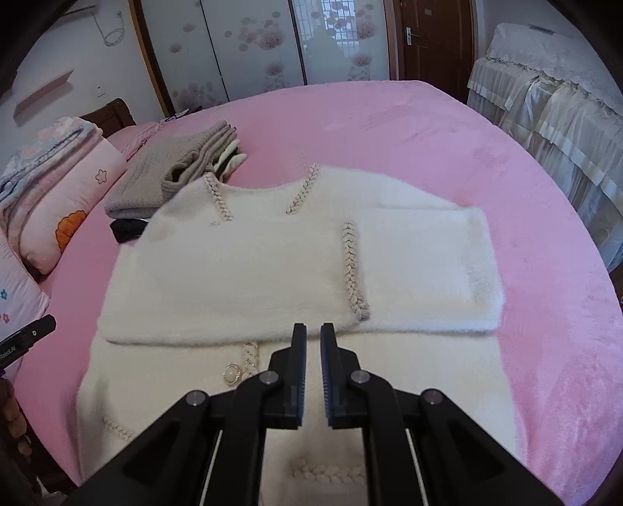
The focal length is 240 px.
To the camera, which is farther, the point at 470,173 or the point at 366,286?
the point at 470,173

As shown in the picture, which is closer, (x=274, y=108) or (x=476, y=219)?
(x=476, y=219)

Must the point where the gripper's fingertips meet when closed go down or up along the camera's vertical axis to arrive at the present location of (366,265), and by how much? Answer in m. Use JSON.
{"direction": "up", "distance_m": 0.040}

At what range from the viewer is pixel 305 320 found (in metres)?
0.225

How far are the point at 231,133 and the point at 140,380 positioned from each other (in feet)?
1.760

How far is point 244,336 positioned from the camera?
0.731 ft

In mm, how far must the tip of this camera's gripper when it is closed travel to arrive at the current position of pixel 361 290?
119

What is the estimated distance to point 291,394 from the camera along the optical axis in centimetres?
6.9

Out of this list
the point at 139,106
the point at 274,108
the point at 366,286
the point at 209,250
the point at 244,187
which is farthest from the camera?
the point at 139,106

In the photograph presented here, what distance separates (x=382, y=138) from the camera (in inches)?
18.30

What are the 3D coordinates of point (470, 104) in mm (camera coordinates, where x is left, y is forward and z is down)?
(-1132, 1109, -1164)

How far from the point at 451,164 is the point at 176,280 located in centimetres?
50.6

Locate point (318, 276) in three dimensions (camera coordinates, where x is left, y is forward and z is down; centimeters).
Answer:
(-0.7, 25.4, 0.8)

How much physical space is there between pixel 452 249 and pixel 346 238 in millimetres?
129

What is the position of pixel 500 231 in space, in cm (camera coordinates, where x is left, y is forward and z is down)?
(-26.9, 25.8, -5.2)

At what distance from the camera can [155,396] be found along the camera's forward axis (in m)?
0.191

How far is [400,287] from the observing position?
9.15 inches

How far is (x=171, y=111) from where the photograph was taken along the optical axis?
64.32 inches

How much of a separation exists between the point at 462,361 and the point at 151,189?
548 millimetres

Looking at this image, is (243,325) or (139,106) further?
(139,106)

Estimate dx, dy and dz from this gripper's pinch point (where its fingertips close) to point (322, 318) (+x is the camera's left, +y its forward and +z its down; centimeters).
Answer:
(-0.9, 9.5, 1.1)

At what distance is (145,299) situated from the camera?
0.890ft

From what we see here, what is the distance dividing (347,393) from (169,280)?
301 mm

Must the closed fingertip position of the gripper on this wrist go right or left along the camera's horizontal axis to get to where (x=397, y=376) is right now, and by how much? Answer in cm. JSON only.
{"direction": "right", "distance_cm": 7.3}

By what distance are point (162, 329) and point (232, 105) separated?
1.230m

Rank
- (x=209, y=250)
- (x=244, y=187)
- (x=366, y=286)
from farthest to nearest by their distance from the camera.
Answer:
(x=244, y=187) → (x=209, y=250) → (x=366, y=286)

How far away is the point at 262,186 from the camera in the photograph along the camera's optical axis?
1.358 ft
